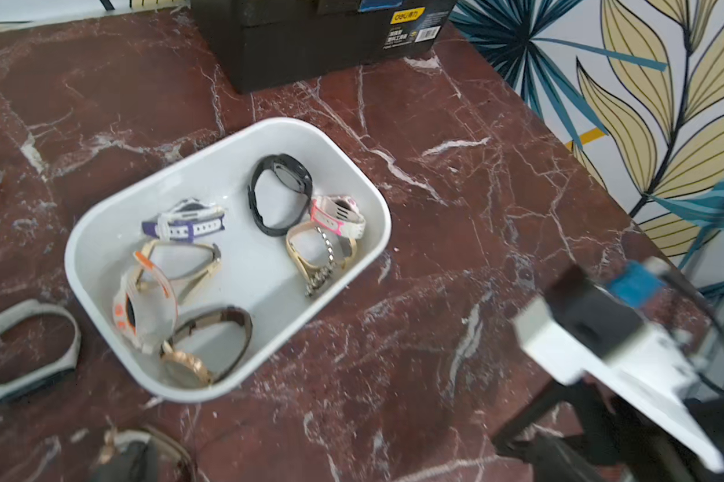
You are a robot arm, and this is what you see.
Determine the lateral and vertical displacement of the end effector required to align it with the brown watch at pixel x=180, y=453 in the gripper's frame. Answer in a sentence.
The sideways and vertical offset from the gripper's axis to the brown watch at pixel x=180, y=453 is 11.6 centimeters left and 17.1 centimeters down.
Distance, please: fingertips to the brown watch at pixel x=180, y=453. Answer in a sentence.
The distance separating the brown watch at pixel x=180, y=453 from the fingertips is 24.0 centimeters.
